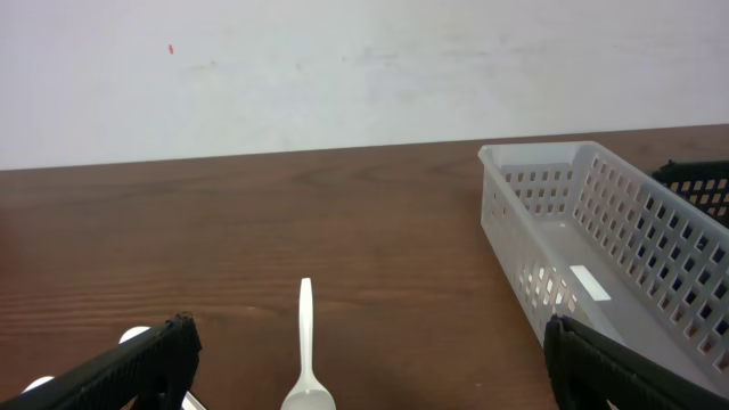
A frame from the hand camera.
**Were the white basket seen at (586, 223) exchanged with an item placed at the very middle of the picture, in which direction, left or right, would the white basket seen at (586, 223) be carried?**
Left.

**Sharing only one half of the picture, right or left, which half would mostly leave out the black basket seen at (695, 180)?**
Left.

